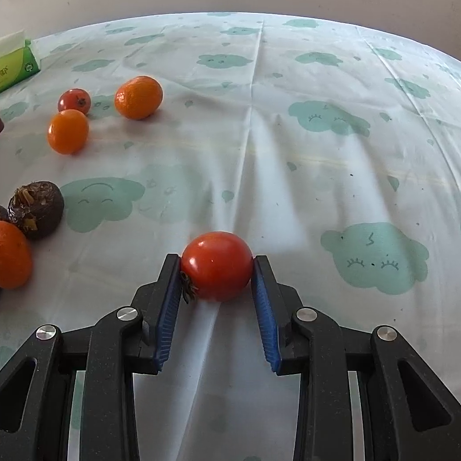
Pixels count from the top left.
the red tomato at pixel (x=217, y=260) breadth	1.1 inches.
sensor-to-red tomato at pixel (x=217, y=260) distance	4.2 inches.
